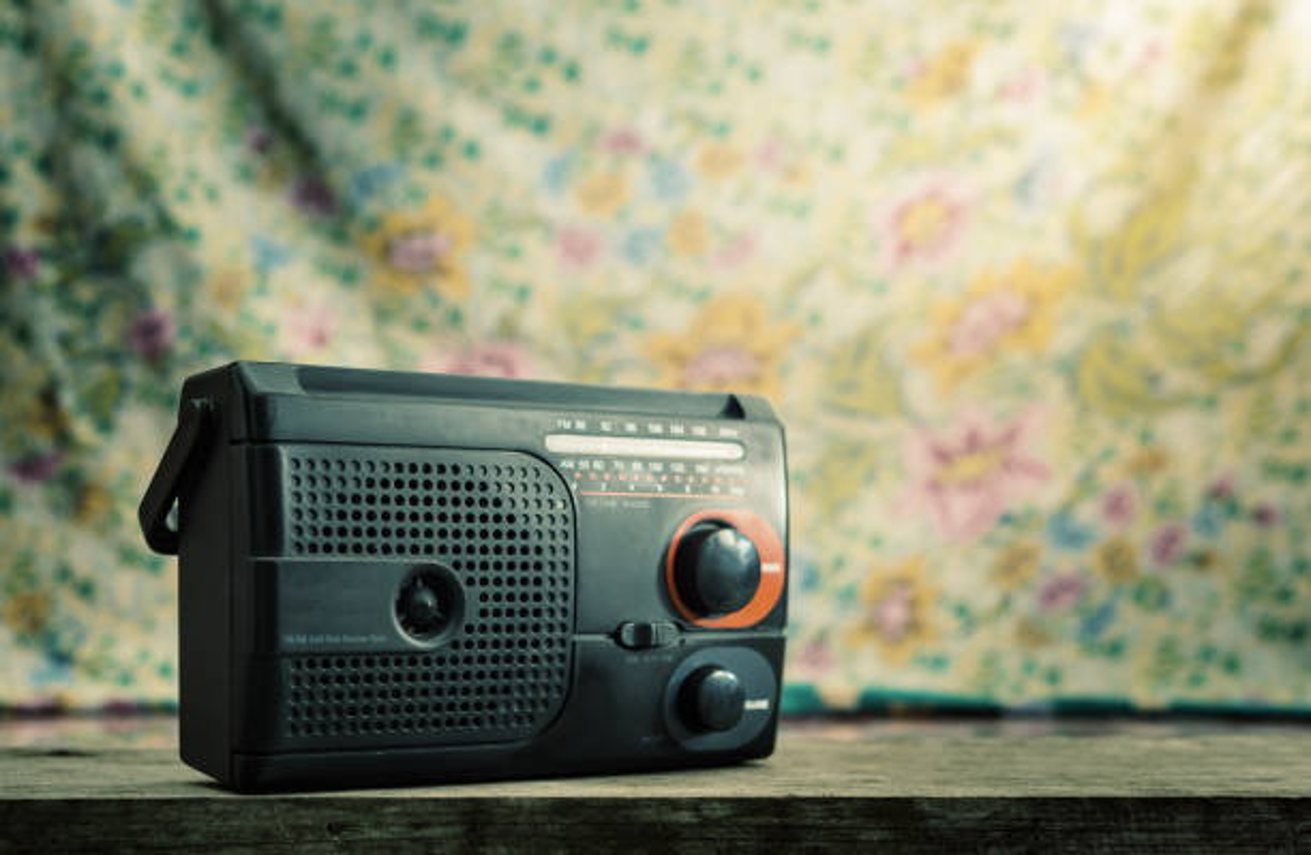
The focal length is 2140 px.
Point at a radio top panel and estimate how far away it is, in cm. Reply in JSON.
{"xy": [418, 393], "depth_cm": 76.7}
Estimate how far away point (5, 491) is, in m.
1.105
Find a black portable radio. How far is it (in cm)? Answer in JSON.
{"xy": [468, 575], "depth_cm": 75.5}
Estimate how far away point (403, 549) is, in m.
0.743
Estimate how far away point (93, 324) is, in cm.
111.7
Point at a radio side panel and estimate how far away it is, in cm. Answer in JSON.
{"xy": [204, 611], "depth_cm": 75.2}
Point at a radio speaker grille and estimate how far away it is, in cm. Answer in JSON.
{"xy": [491, 573], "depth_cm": 75.9}
